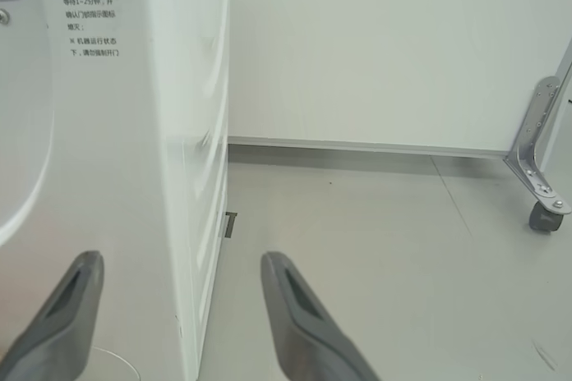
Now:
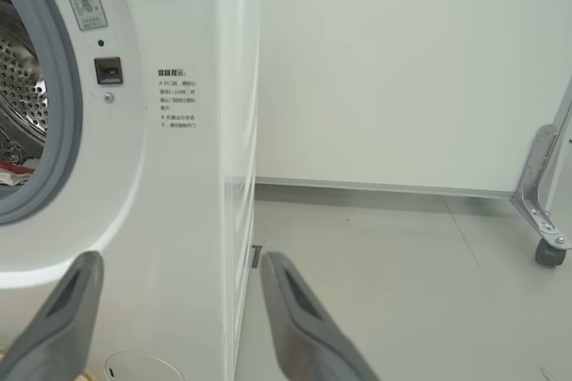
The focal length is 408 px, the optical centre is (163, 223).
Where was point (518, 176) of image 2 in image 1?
[514, 134]
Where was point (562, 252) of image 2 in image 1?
[559, 217]
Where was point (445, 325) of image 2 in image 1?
[433, 298]
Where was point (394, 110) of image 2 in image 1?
[382, 60]
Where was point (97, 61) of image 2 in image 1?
out of view
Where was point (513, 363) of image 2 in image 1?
[506, 339]
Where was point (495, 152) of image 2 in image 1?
[490, 107]
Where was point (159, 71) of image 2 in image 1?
out of view
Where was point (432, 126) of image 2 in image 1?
[424, 78]
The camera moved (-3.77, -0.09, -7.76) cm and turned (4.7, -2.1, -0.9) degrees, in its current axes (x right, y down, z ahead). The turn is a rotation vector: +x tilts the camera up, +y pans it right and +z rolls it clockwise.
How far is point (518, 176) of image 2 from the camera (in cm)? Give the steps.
Match in image 1: (514, 134)
Lens distortion: too large to triangulate
Estimated depth: about 78.0 cm
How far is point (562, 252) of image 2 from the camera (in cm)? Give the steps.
Match in image 1: (559, 217)
Lens distortion: too large to triangulate
Estimated depth: about 67.8 cm
